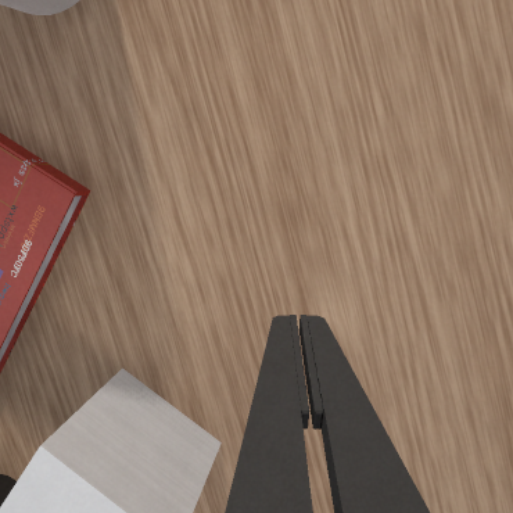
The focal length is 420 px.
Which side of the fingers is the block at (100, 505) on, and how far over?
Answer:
5.6 centimeters to the left
